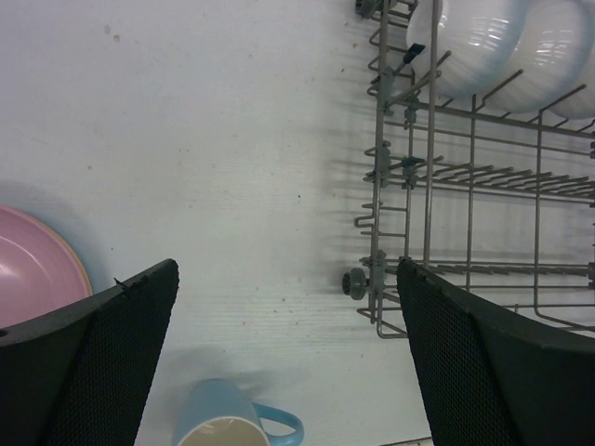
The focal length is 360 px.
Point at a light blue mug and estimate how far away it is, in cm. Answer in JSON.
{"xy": [218, 417], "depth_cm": 29.3}
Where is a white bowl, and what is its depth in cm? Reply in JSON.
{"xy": [480, 30], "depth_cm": 32.1}
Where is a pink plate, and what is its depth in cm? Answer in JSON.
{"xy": [44, 278], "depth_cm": 33.1}
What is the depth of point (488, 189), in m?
0.492
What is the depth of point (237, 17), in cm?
39.4
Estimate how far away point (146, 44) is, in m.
0.367
